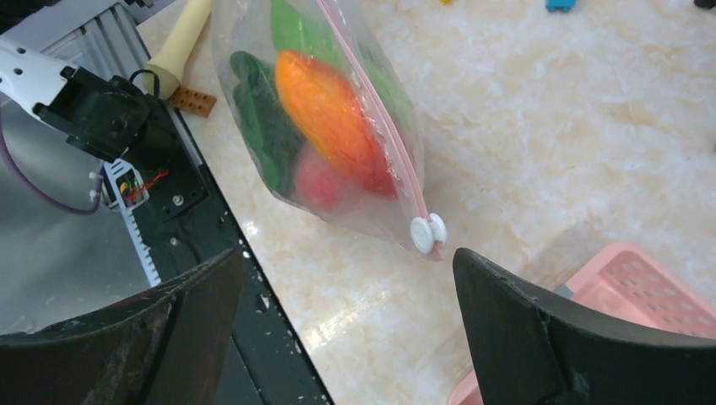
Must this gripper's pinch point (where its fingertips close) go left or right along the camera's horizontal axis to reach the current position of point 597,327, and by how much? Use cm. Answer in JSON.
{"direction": "right", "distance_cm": 5.1}

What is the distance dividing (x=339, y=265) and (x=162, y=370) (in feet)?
1.115

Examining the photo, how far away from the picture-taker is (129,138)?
0.400m

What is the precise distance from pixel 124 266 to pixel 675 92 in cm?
69.4

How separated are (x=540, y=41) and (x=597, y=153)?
160 millimetres

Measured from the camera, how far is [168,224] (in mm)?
469

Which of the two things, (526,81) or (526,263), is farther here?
(526,81)

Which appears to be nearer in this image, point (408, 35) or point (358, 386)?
point (358, 386)

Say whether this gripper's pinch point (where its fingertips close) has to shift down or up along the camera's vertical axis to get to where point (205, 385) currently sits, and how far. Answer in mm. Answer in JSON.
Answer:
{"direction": "down", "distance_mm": 34}

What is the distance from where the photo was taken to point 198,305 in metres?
0.104

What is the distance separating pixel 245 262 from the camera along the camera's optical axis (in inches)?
17.45

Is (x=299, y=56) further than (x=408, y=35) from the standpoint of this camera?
No

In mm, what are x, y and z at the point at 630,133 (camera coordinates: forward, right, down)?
(404, 304, -80)

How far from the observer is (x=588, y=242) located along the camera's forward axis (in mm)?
381

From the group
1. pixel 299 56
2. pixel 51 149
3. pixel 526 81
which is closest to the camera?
pixel 299 56

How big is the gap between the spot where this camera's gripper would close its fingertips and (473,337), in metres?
0.056

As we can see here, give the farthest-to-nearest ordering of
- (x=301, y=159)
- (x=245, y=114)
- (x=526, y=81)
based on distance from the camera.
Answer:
(x=526, y=81)
(x=245, y=114)
(x=301, y=159)

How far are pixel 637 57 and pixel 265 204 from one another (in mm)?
480

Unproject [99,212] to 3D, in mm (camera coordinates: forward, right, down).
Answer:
(497, -356, 10)

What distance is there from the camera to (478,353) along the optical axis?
120 mm

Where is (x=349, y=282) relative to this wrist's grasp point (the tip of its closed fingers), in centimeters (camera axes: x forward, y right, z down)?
(26.6, -0.6, 6.7)

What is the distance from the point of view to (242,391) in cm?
39.6

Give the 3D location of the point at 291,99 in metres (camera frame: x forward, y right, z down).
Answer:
(0.221, -0.040, -0.064)

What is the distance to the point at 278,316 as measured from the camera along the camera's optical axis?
41.8 centimetres

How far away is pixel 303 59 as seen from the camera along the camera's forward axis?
0.213 meters

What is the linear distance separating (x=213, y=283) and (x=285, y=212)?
0.341m
